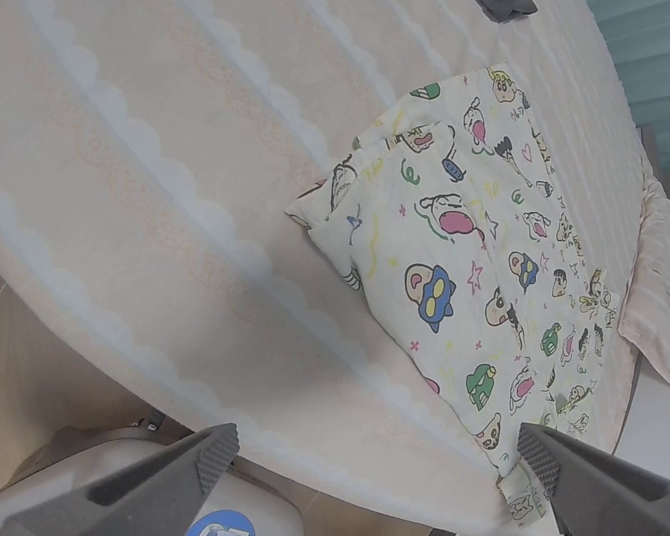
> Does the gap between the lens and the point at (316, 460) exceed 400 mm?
no
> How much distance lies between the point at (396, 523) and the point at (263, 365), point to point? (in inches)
39.1 in
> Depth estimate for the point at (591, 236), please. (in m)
0.399 m
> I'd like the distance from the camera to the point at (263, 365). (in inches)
6.5 in
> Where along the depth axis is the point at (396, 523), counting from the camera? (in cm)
75.8 cm
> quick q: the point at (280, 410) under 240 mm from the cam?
yes
